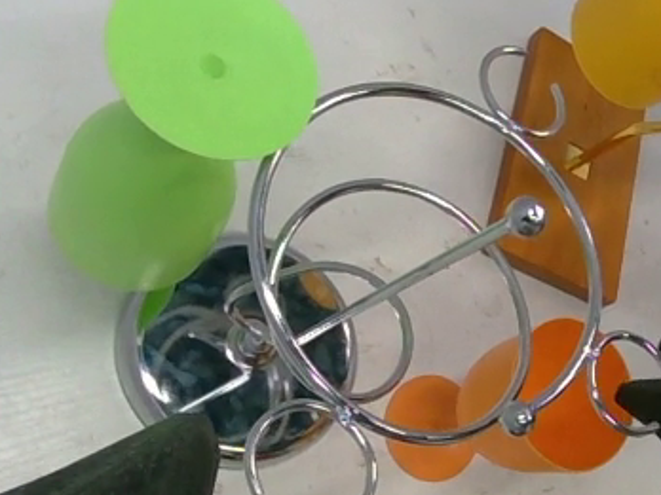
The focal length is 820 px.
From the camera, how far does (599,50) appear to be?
0.461m

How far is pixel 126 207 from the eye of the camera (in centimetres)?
38.2

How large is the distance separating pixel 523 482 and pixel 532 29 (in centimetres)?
38.9

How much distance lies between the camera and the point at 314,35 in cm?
63.0

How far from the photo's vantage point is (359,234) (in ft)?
1.949

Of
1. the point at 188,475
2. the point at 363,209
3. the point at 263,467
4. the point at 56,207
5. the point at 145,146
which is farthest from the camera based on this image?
the point at 363,209

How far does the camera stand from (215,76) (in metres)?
0.314

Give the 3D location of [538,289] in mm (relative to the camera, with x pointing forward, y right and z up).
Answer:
(636, 165, -32)

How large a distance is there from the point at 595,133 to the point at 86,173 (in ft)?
1.456

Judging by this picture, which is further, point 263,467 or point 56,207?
point 263,467

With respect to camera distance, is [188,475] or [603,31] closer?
[188,475]

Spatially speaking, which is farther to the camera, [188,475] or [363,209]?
[363,209]

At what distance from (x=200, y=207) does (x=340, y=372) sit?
190 millimetres

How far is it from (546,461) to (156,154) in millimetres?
240

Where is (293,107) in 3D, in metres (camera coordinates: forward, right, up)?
(0.321, -0.012, 0.051)

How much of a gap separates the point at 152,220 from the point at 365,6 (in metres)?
0.338

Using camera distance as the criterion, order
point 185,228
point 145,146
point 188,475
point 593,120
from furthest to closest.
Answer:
point 593,120 > point 185,228 > point 145,146 > point 188,475

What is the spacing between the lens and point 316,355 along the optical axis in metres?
0.528

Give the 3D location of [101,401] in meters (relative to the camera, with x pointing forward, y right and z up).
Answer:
(0.500, -0.130, -0.090)

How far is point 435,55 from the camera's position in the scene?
667mm

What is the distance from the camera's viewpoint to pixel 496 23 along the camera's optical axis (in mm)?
703

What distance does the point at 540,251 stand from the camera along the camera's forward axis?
62.4 cm

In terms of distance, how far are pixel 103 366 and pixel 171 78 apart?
24.9 cm
